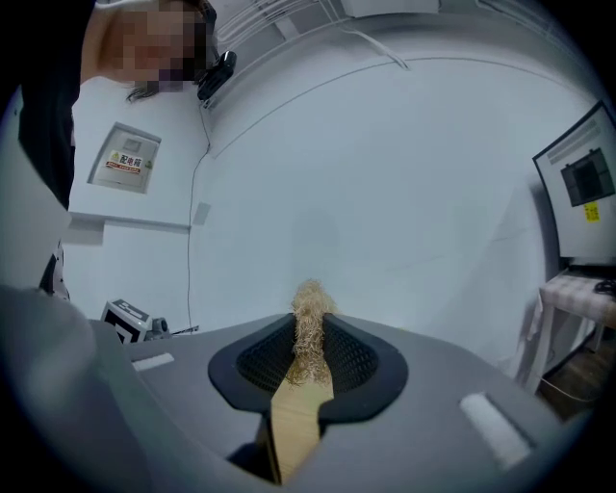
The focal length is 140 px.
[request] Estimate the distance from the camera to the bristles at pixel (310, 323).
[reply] 97 mm
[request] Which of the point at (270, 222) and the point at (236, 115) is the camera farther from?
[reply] the point at (236, 115)
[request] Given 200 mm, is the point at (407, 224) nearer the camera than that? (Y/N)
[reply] N
